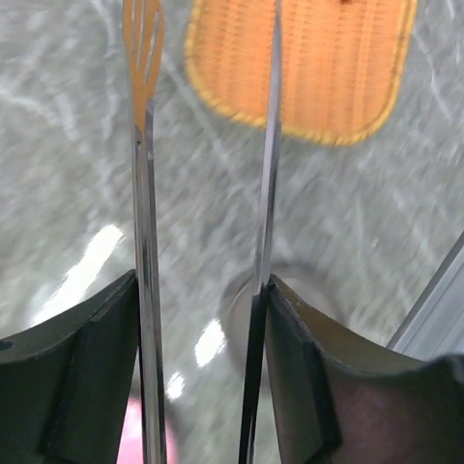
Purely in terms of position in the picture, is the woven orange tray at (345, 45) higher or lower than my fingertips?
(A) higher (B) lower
A
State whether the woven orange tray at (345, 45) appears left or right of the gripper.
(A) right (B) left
A
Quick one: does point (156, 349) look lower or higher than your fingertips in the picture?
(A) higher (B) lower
B
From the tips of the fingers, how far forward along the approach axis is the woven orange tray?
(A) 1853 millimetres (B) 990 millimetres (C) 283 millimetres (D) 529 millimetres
C
